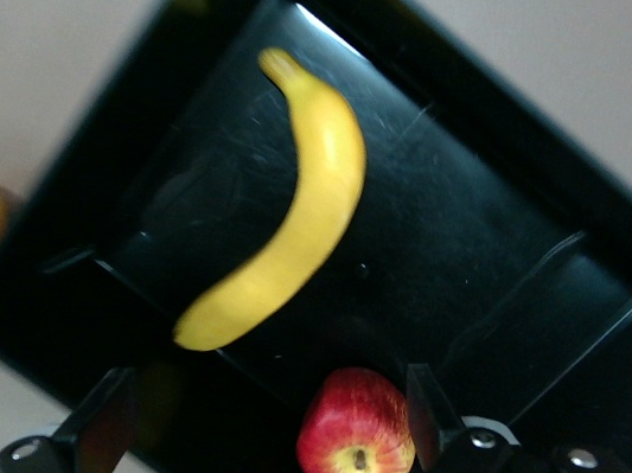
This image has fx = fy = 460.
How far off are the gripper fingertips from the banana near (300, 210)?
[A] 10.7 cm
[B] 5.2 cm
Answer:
A
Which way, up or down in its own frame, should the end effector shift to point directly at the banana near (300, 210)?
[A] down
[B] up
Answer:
B
